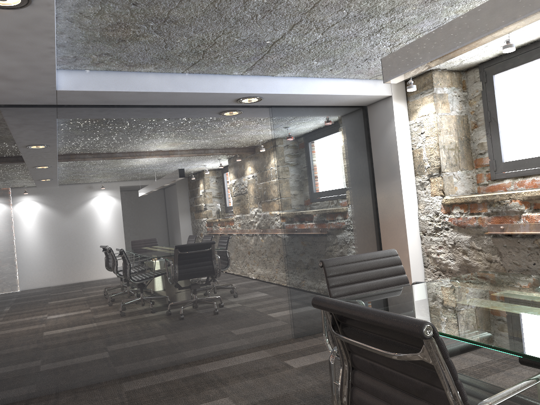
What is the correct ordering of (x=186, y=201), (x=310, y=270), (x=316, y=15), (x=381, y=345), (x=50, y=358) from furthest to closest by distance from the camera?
(x=310, y=270)
(x=186, y=201)
(x=50, y=358)
(x=316, y=15)
(x=381, y=345)

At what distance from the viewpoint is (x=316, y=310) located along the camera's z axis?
162 inches

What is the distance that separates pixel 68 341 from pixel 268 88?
7.75 ft

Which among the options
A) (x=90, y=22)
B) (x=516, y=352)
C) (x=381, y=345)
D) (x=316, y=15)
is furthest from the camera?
(x=316, y=15)

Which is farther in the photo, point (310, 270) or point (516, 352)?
point (310, 270)

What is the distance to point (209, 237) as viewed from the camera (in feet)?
12.4

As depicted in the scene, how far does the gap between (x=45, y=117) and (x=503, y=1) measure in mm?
2971

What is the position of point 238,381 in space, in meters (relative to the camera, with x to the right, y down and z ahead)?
(-0.21, 1.19, 3.11)

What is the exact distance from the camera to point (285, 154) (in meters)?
4.07

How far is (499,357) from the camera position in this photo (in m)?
3.07

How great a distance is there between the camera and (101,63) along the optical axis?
298 centimetres

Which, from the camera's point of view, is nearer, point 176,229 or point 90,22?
point 90,22

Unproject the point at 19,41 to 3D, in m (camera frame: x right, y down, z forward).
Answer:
(-1.17, -0.75, 2.19)

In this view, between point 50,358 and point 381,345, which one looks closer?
point 381,345

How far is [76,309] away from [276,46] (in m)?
2.29

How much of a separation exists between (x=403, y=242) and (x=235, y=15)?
2538 millimetres

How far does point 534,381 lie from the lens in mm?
1033

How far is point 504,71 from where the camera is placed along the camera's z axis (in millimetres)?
3677

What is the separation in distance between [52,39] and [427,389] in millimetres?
2149

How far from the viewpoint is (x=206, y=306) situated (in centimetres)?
373

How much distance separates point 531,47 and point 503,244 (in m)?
1.48

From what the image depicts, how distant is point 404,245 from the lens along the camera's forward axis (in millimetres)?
4121

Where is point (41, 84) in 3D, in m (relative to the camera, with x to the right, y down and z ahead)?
(-1.39, -0.72, 2.85)
